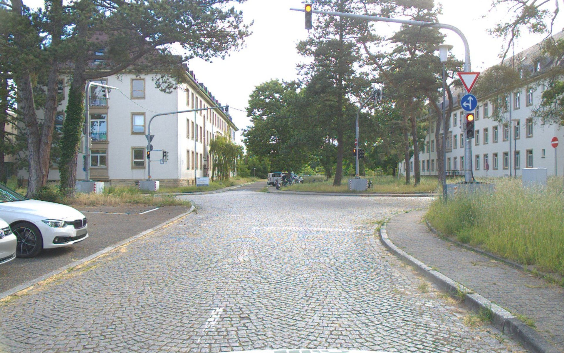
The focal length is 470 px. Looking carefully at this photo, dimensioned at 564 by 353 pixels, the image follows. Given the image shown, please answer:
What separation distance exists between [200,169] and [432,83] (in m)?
36.2

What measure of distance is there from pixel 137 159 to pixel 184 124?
21.1 ft

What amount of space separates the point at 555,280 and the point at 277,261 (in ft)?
14.2

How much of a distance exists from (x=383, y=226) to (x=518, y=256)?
6.16m

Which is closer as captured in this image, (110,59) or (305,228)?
(305,228)

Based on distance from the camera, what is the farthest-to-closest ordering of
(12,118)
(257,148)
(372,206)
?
(257,148) → (12,118) → (372,206)

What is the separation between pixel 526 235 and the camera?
8.03 metres

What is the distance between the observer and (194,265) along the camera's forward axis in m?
8.18

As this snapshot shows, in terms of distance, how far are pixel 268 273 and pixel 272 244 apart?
3064mm

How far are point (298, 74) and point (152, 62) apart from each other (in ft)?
92.8

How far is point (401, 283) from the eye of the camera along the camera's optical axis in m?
7.09

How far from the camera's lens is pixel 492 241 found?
8.69 m

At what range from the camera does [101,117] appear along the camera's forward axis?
5397cm

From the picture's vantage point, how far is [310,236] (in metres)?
11.8

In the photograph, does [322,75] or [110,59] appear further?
[322,75]

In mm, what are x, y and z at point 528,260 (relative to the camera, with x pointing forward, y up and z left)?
(7308, -1277, -3734)

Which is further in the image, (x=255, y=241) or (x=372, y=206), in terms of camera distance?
(x=372, y=206)

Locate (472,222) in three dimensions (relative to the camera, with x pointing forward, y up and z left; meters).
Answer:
(10.44, -1.02, -4.10)

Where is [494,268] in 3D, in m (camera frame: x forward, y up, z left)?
(7.42, -1.41, -3.25)

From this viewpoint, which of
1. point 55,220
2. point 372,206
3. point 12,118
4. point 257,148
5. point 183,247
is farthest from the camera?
point 257,148

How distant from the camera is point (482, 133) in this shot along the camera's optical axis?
225ft

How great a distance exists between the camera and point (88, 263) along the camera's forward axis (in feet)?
29.6

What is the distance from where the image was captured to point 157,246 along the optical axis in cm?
1076
